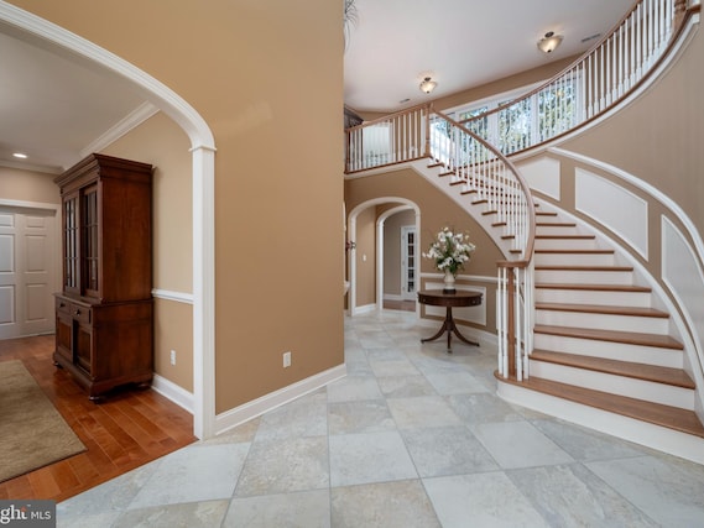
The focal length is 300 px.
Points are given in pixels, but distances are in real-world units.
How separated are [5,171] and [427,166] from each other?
6.42m

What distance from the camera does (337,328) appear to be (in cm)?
305

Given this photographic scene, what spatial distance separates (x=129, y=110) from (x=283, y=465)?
3423mm

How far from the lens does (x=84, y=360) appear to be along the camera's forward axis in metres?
2.94

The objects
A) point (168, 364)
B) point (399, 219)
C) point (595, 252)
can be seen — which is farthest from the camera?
point (399, 219)

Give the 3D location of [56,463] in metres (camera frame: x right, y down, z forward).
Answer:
(-1.78, 1.21, 1.94)

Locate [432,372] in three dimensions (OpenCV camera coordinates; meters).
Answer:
(0.86, 1.15, 3.18)

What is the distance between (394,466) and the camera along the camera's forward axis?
1.75m

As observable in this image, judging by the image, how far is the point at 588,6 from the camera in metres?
4.25

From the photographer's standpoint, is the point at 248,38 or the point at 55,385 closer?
the point at 248,38

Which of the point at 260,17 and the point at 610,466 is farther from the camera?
the point at 260,17

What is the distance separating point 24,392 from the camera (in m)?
2.95

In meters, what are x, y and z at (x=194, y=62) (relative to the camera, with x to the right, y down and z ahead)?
(-1.00, -1.30, 2.02)

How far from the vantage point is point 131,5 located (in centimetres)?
174

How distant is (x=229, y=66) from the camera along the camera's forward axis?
7.23ft

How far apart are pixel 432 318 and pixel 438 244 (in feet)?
4.30

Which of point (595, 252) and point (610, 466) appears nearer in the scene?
point (610, 466)

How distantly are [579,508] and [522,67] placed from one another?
6.91m

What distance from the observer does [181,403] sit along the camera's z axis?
8.72 ft

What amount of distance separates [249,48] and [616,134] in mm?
3849

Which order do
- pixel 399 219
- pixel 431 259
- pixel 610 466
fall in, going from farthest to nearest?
1. pixel 399 219
2. pixel 431 259
3. pixel 610 466

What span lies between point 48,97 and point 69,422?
282 centimetres

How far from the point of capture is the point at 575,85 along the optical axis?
424 cm
